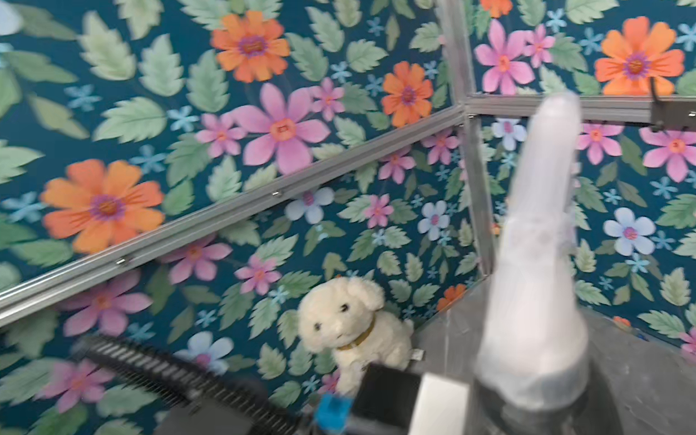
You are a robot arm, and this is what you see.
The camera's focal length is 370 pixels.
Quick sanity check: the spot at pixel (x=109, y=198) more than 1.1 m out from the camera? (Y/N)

N

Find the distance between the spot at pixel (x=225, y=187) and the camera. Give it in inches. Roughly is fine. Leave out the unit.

25

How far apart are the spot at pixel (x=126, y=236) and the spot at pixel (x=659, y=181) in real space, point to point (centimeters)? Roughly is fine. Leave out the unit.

77

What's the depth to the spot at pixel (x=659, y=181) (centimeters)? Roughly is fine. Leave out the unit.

49

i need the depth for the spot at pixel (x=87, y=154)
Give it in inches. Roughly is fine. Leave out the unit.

22

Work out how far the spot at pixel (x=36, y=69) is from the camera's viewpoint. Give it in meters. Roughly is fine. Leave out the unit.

0.51

